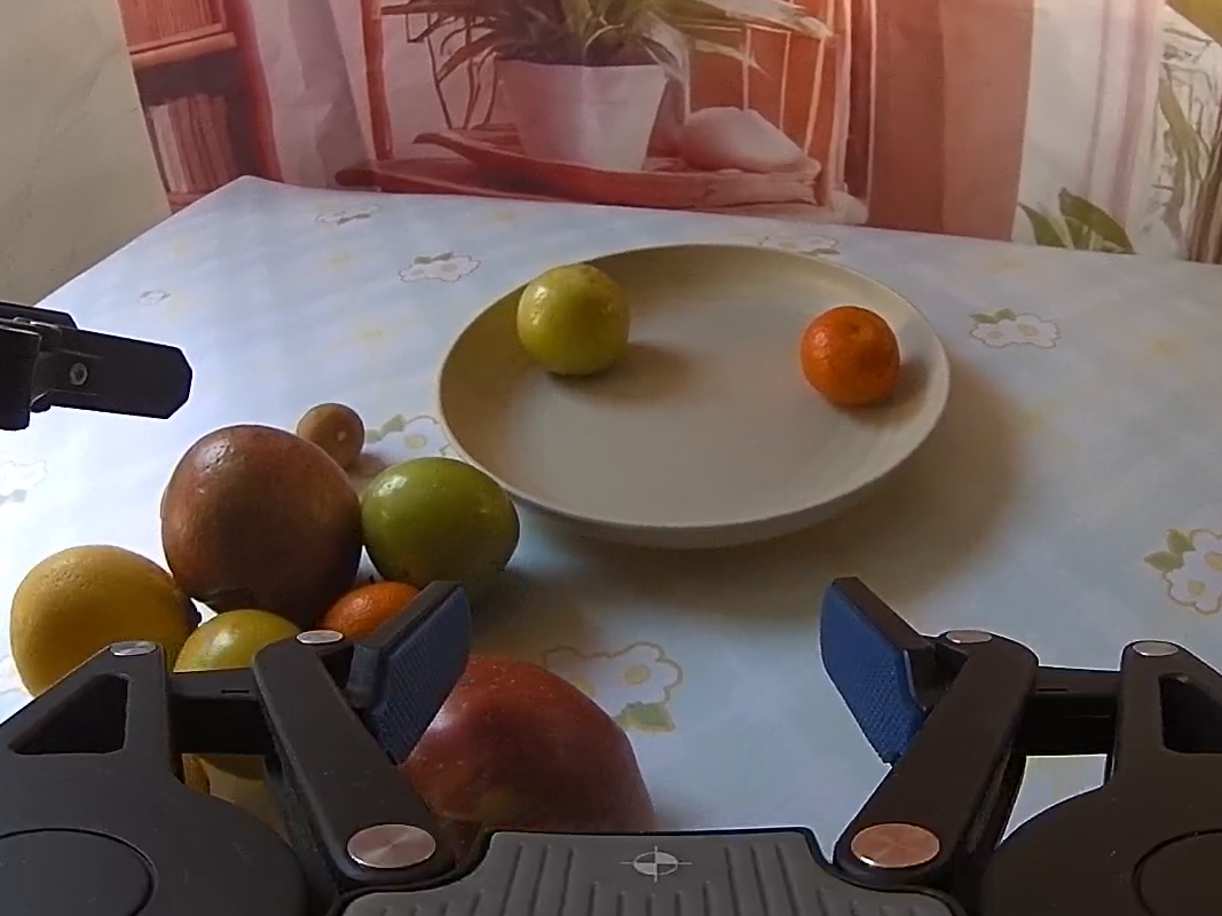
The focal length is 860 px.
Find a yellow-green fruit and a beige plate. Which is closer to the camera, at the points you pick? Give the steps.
Yellow-green fruit: at (570, 321), depth ≈ 34.1 cm
Beige plate: at (685, 489), depth ≈ 29.7 cm
Depths: 29.7 < 34.1
Closer to the camera: beige plate
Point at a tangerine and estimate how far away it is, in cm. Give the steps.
Position in the image: (848, 353)
Edges: (835, 306), (865, 409)
Apparent size = sqrt((865 - 835)^2 + (409 - 306)^2) = 107 px
Physical size ≈ 4.1 cm
Depth = focal length * physical size / apparent size = 860 * 4.1 / 107 = 33.0 cm
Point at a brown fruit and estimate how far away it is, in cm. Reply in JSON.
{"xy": [261, 521], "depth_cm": 22.4}
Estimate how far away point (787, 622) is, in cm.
25.0
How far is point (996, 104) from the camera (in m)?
0.530
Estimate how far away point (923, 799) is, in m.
0.064
